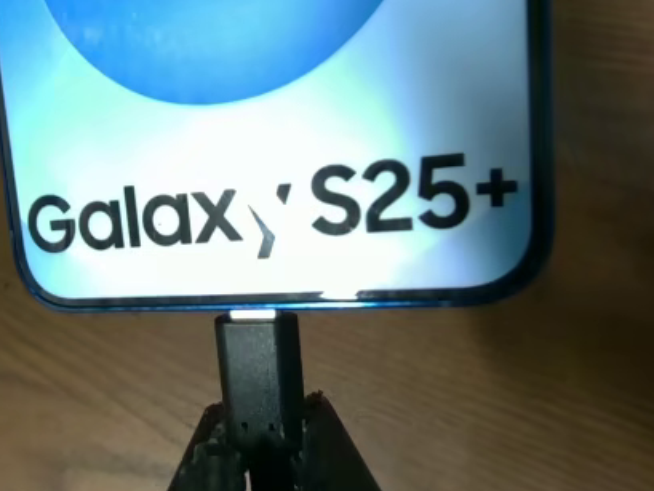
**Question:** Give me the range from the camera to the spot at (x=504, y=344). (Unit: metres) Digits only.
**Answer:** 0.248

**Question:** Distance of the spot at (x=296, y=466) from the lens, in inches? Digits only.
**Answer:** 2.8

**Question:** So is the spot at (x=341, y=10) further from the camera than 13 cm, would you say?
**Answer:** no

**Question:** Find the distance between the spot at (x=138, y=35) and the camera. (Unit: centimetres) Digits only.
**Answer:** 6.5

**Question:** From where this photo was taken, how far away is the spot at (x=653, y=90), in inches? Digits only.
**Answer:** 11.2

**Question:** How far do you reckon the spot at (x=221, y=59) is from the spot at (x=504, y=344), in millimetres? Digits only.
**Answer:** 217

